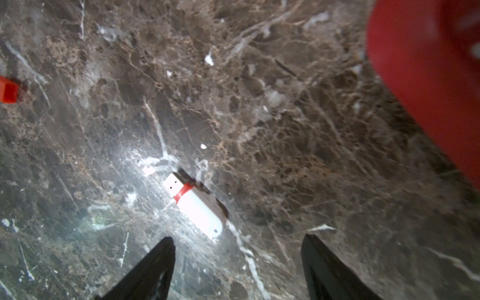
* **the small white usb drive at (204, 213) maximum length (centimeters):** 5.5
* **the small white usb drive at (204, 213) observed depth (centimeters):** 12.4
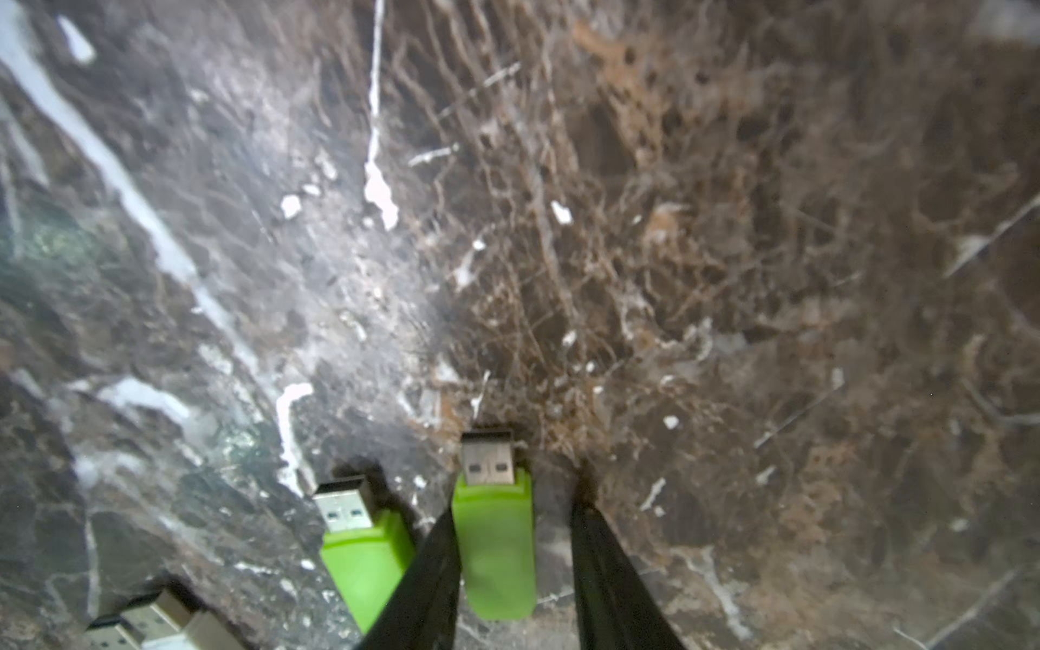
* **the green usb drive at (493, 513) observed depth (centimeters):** 8.4
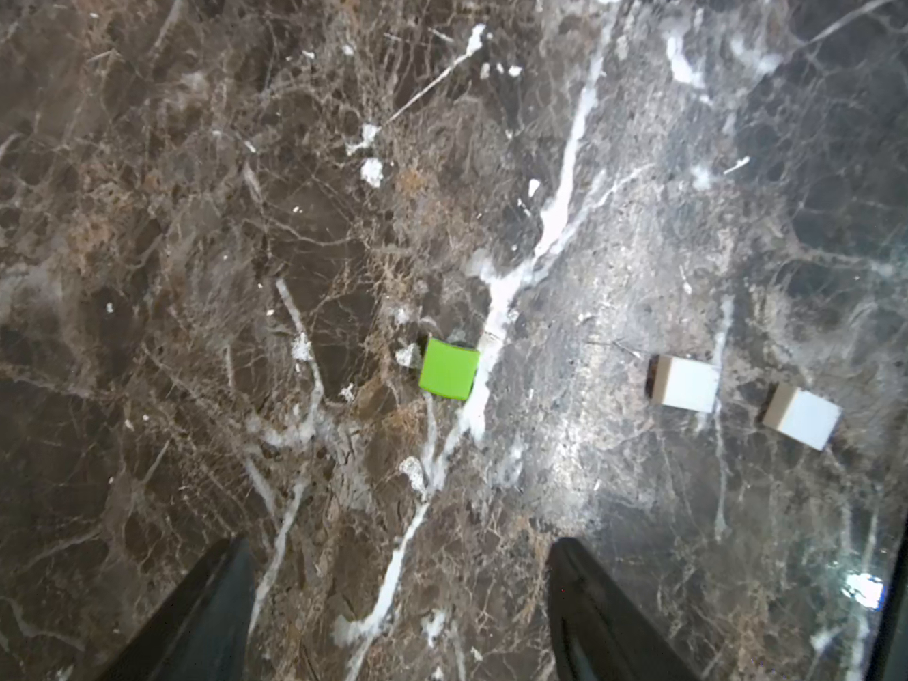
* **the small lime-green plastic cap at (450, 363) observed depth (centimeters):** 15.8
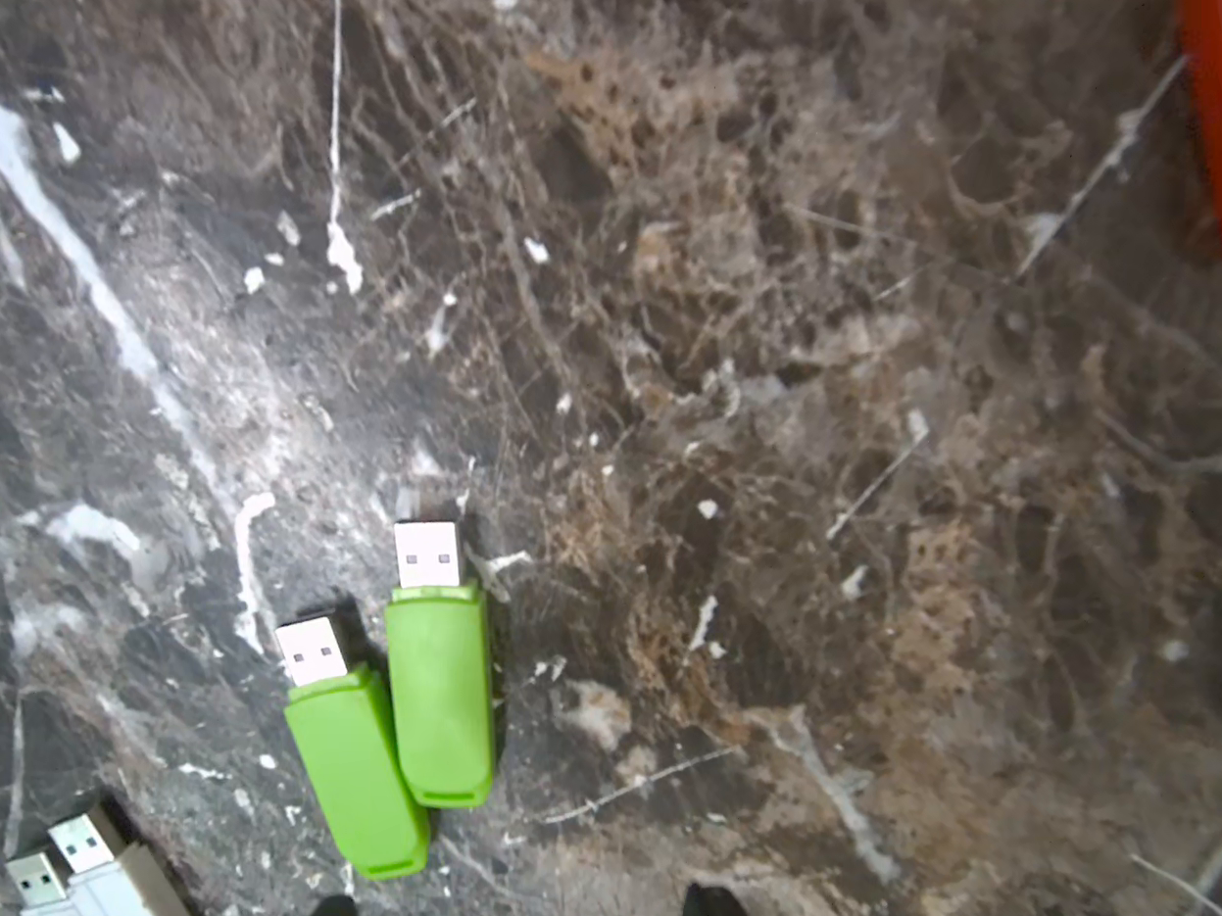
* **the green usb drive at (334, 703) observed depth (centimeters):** 12.9
